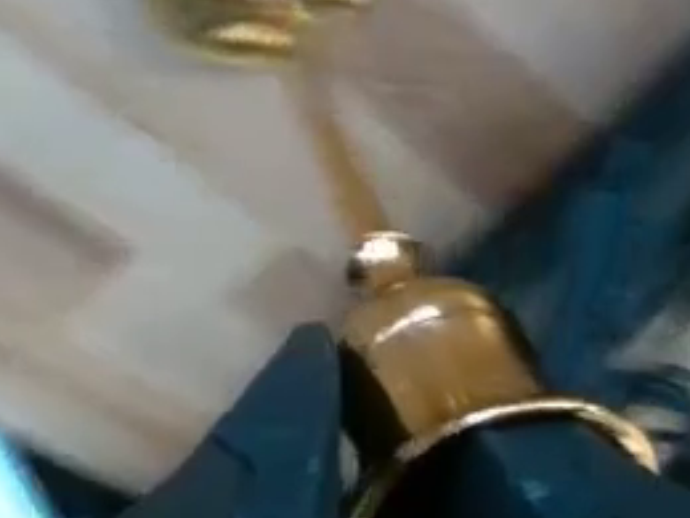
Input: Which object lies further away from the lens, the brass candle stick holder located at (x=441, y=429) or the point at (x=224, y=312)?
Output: The point at (x=224, y=312)
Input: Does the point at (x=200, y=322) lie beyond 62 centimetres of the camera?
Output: No
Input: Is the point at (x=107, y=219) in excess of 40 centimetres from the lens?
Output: No
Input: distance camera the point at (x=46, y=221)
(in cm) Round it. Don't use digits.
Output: Twenty-seven centimetres
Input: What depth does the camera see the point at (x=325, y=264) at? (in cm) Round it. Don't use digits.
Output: Thirty centimetres
